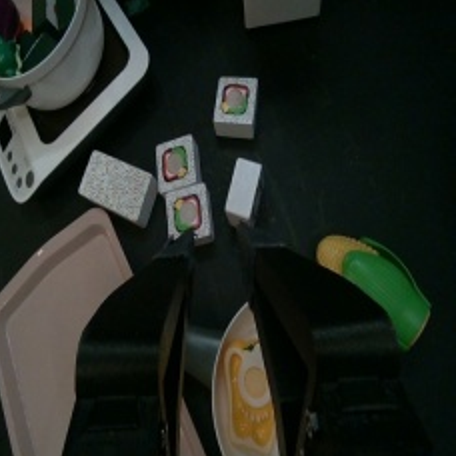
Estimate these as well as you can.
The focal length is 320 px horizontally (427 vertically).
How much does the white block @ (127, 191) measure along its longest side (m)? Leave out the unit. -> 0.073
